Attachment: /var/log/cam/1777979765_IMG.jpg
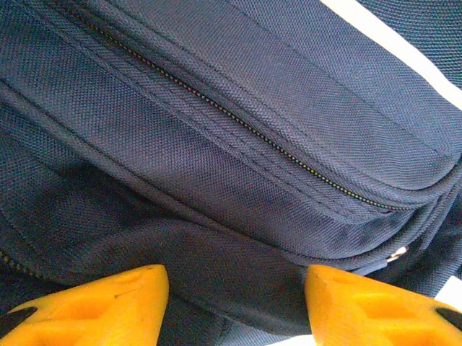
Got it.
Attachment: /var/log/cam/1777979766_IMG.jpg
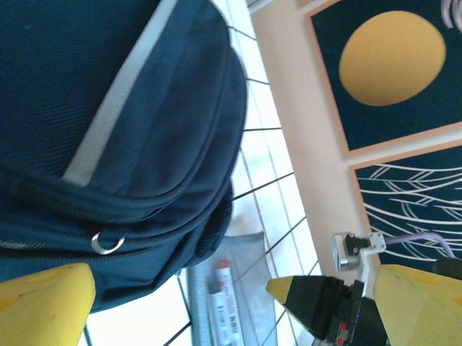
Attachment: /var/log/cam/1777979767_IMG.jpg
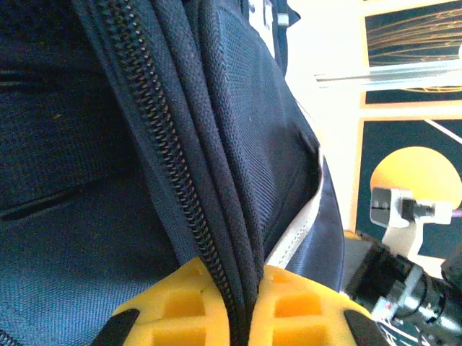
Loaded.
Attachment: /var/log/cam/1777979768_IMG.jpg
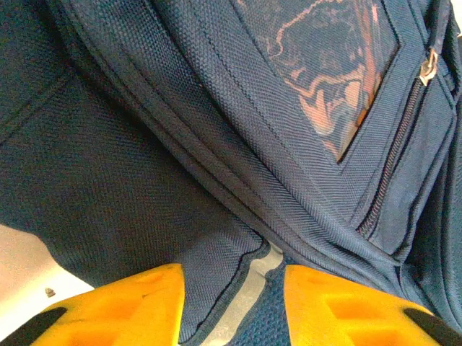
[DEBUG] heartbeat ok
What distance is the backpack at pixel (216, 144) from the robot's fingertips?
Approx. 0.045 metres.
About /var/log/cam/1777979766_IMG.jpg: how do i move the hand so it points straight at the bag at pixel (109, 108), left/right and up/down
0.063 metres to the left; 0.038 metres up.
